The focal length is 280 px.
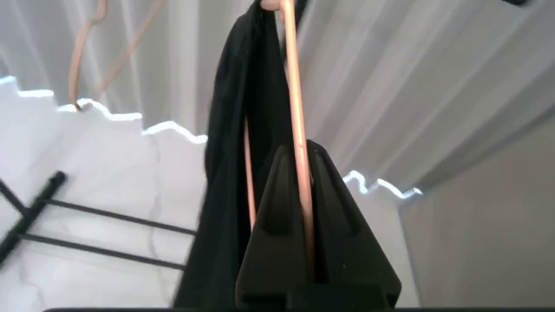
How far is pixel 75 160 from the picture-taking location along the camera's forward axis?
3.861ft

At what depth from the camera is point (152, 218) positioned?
3.688 ft

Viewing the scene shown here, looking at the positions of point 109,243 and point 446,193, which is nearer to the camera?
point 109,243

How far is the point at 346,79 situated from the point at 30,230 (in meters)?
1.277

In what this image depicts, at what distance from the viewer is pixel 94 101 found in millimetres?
1354

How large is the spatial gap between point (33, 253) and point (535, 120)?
6.249 feet

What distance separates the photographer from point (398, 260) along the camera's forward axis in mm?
1315

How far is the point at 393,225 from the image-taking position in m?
1.437

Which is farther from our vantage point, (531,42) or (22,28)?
(22,28)

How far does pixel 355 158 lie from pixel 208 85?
77.4 cm

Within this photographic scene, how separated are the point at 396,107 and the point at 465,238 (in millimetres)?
591

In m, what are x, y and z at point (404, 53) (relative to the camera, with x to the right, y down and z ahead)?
(0.440, -0.353, 0.952)

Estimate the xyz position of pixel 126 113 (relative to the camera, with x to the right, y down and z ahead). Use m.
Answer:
(-0.733, -0.213, 1.368)

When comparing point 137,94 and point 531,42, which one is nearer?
point 531,42

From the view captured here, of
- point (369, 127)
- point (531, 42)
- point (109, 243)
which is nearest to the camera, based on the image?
point (531, 42)

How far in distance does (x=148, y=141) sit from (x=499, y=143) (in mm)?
1519

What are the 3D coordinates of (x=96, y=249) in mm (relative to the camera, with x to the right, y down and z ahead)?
(-648, 336, 1005)

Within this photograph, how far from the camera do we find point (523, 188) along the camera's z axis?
3.177 feet

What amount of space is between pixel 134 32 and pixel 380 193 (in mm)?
1369

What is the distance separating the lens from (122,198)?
44.88 inches

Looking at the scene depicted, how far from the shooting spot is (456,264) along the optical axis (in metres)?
1.105

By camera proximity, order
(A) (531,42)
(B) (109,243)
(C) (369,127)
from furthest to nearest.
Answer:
1. (C) (369,127)
2. (B) (109,243)
3. (A) (531,42)

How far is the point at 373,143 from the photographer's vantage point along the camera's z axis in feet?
4.241
